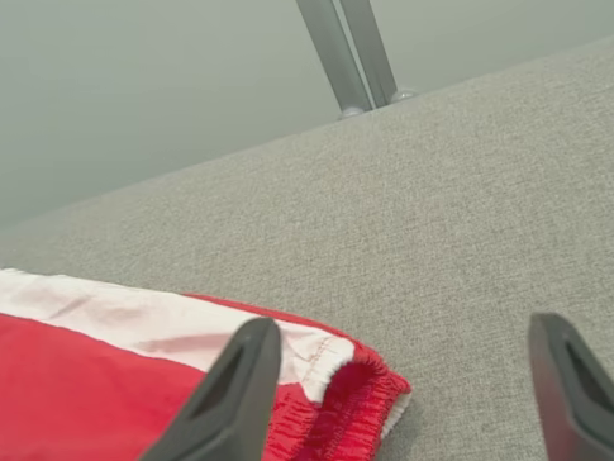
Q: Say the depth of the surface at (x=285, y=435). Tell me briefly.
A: The surface at (x=285, y=435) sits 0.201 m from the camera.
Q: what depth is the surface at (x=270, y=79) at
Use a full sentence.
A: Along the camera's viewing axis, the surface at (x=270, y=79) is 0.761 m out.
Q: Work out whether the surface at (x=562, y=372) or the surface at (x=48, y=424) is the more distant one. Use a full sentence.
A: Of the surface at (x=562, y=372) and the surface at (x=48, y=424), the one sitting further away is the surface at (x=48, y=424).
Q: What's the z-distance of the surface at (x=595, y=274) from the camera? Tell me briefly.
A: The surface at (x=595, y=274) sits 0.249 m from the camera.
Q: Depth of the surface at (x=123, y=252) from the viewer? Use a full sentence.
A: In this image, the depth of the surface at (x=123, y=252) is roughly 0.415 m.
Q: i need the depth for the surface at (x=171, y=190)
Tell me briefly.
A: The surface at (x=171, y=190) sits 0.481 m from the camera.
